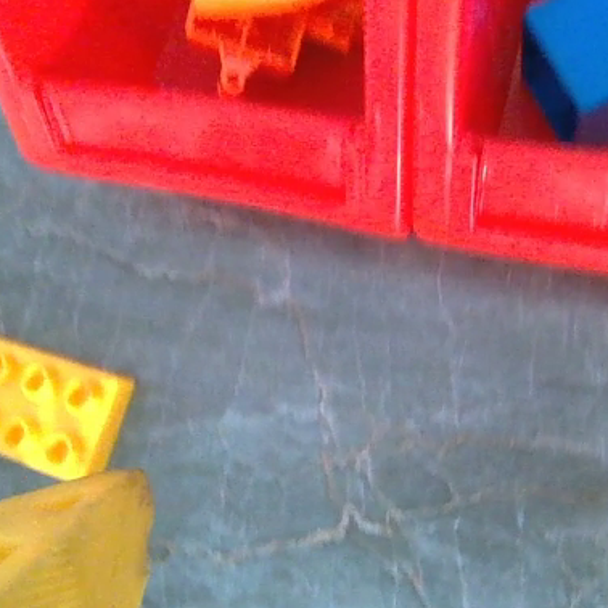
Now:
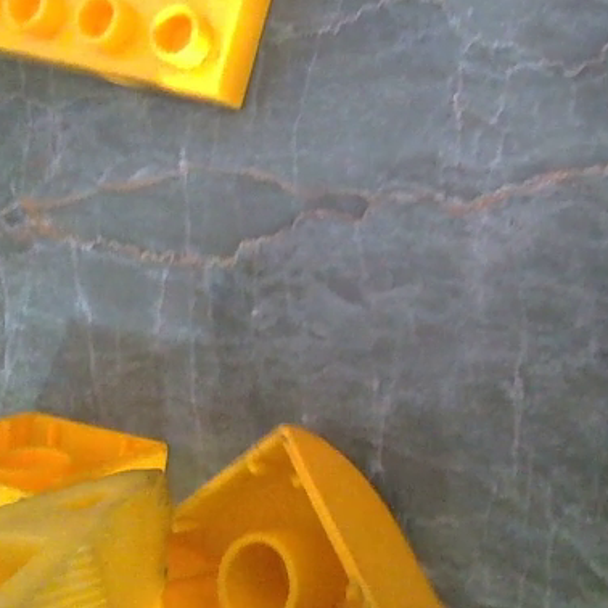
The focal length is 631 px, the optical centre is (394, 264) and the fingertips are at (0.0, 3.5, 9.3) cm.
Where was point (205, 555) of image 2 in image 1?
out of view
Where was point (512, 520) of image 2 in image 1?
out of view
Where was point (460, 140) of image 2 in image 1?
[223, 516]
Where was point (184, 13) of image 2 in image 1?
[64, 441]
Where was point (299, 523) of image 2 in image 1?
out of view
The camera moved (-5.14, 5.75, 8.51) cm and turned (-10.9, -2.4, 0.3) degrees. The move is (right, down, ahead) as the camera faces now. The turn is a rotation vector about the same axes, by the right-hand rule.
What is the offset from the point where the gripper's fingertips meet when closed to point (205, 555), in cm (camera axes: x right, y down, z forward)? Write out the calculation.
Same point in image 1: out of view, so can't triangulate
Depth ~ 9.9 cm
Right of the camera = (x - centre x) * depth / focal length = (205 - 394) * 9.9 / 631 = -3.0 cm
Down from the camera = (y - centre y) * depth / focal length = (555 - 264) * 9.9 / 631 = 4.6 cm
From the fingertips = (right, down, depth) - fingertips = (-3.0, 4.6, 9.9) - (0.0, 3.5, 9.3) = (-3.0, 1.1, 0.6) cm
If I closed now, would that point be between the fingertips? maybe
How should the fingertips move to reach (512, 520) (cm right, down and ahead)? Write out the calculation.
Same point in image 1: out of view, so can't triangulate
Depth ~ 9.8 cm
Right of the camera = (x - centre x) * depth / focal length = (512 - 394) * 9.8 / 631 = 1.8 cm
Down from the camera = (y - centre y) * depth / focal length = (520 - 264) * 9.8 / 631 = 4.0 cm
From the fingertips = (right, down, depth) - fingertips = (1.8, 4.0, 9.8) - (0.0, 3.5, 9.3) = (1.8, 0.5, 0.5) cm
If I closed now, would that point be between the fingertips? yes
